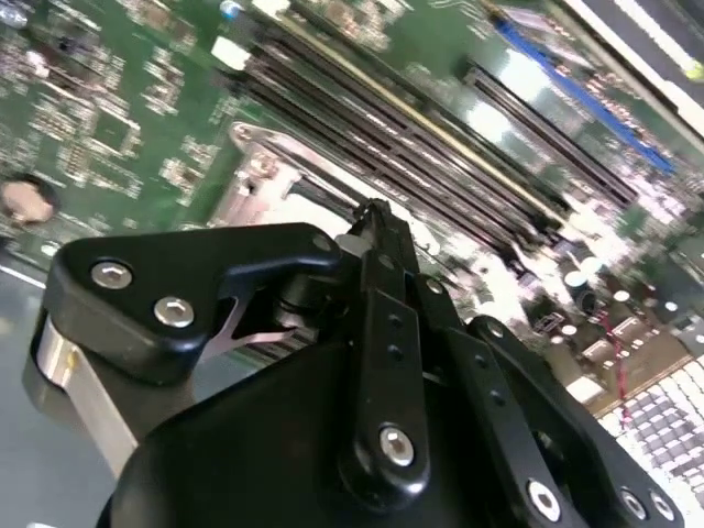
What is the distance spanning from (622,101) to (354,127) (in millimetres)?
90

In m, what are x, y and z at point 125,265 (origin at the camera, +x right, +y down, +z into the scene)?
(-0.041, 0.001, 0.078)

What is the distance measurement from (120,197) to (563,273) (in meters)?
0.207

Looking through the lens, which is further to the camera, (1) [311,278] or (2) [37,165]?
(2) [37,165]

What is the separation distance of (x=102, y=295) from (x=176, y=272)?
15mm

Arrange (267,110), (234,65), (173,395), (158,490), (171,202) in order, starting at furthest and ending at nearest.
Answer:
(171,202), (267,110), (234,65), (173,395), (158,490)

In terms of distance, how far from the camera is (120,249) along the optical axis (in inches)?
3.17

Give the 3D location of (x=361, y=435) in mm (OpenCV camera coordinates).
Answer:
(2, 26, 64)

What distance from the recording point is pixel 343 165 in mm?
179

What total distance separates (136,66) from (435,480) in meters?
0.170

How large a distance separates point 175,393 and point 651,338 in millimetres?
223

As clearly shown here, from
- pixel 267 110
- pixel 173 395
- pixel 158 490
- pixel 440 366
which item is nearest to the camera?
pixel 158 490

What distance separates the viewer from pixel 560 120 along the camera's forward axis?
169 mm

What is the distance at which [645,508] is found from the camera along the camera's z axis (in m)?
0.079

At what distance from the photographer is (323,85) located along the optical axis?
161 mm

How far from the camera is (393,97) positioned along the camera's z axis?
0.164 m

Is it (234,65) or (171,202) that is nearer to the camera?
(234,65)

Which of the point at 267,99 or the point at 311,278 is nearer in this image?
the point at 311,278

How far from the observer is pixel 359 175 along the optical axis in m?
0.182

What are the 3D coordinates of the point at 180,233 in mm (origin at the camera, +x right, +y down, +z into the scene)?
(-36, -6, 93)

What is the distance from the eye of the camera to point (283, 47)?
0.152 metres

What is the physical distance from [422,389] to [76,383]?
2.41 inches

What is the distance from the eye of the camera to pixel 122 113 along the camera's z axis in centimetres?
17.2
